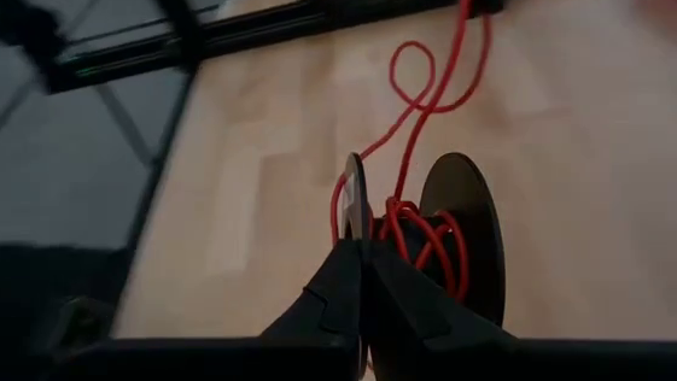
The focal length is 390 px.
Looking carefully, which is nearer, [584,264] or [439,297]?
[439,297]

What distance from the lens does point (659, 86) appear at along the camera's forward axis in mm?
377

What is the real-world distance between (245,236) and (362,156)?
0.140m

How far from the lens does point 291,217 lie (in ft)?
1.206

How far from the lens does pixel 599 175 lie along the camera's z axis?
332 mm

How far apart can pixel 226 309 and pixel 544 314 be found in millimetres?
241

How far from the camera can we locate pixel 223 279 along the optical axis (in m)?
0.340

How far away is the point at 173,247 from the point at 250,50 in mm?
327

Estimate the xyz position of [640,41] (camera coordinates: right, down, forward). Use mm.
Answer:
(315, -156, 418)

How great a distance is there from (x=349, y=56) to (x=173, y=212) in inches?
11.50

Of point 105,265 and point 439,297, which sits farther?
point 105,265

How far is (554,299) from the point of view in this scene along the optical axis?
0.916 feet

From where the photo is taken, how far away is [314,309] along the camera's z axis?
0.066 m

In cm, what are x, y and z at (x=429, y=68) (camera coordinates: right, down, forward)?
(10.5, -14.3, 46.0)

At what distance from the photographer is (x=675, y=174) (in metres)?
0.320

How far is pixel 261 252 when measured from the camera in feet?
1.149

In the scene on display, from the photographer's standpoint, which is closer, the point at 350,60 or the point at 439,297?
the point at 439,297
